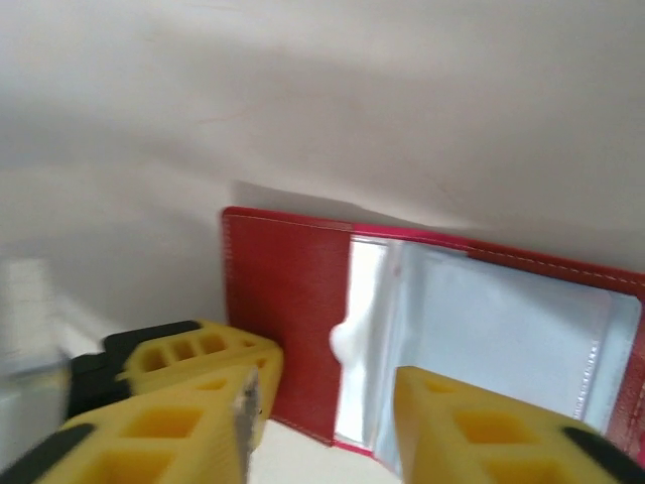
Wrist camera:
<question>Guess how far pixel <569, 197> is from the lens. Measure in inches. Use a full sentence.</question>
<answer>The camera is separated from pixel <569, 197> by 5.0in.</answer>
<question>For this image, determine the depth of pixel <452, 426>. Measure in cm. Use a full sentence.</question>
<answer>Pixel <452, 426> appears at a camera distance of 6.5cm.</answer>
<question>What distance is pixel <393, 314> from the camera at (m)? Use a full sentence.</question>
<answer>From where the picture was taken, pixel <393, 314> is about 0.159m away.</answer>
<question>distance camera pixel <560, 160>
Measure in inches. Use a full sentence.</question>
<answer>The distance between the lens and pixel <560, 160> is 4.9in.</answer>
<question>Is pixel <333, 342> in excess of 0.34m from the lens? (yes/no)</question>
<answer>No.</answer>
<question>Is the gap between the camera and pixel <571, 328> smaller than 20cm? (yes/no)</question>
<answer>Yes.</answer>
